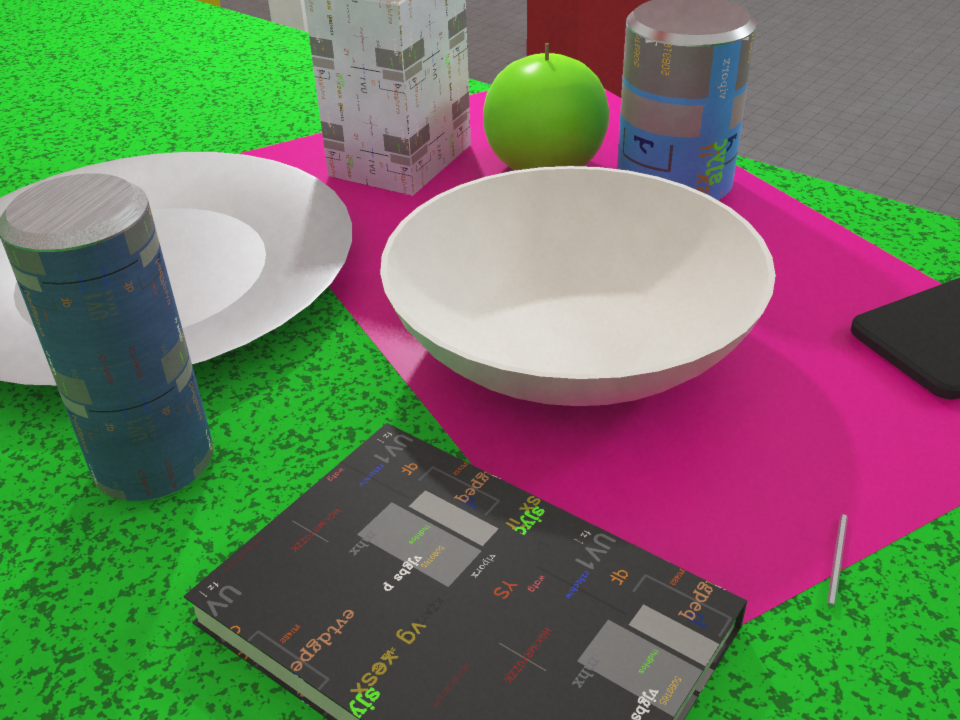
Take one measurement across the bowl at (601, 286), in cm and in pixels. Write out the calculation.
True size ≈ 18.0 cm
Edges: (384, 286), (773, 286)
Size in the image = 773 − 384 = 389 px
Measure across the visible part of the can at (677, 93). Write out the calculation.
True size ≈ 7.2 cm
Edges: (622, 86), (744, 103)
Size in the image = √((744 − 622)² + (103 − 86)²) = 123 px
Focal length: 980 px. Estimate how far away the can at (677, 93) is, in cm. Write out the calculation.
Distance from the camera = focal length × true size / size in the image = 980 × 7.2 / 123 = 57.4 cm
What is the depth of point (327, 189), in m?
0.60
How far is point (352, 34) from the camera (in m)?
0.58
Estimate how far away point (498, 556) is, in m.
0.37
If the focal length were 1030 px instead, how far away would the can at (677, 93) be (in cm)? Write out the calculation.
Distance from the camera = focal length × true size / size in the image = 1030 × 7.2 / 123 = 60.3 cm
